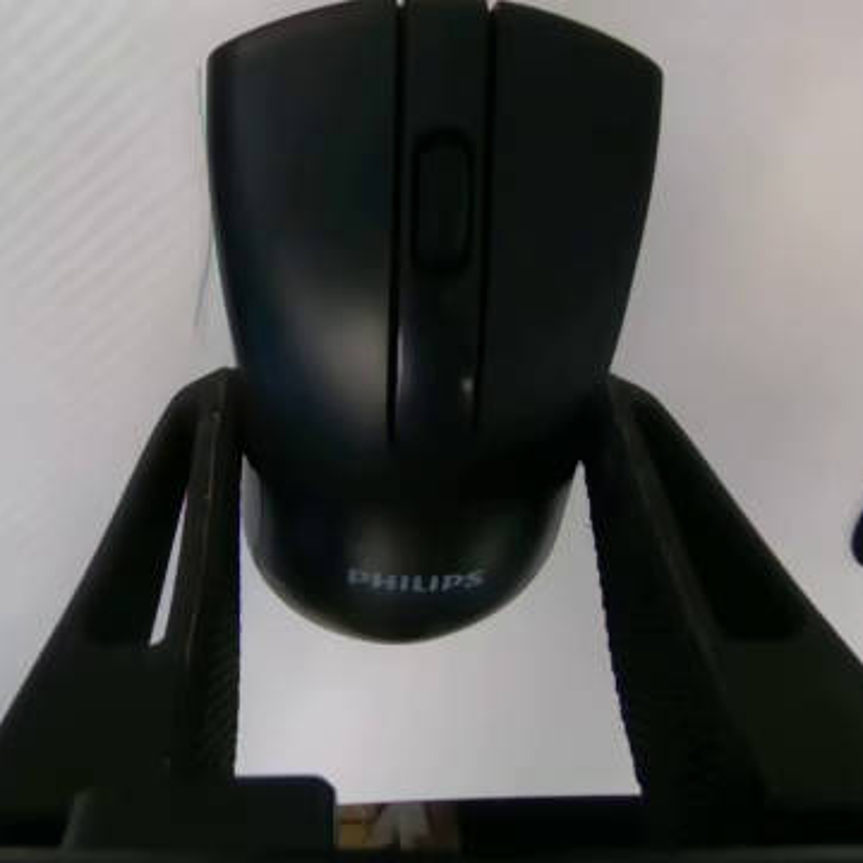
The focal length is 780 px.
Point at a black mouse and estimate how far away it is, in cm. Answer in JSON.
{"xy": [435, 130], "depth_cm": 9.2}
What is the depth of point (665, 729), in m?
0.085
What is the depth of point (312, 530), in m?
0.111
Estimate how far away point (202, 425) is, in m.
0.107
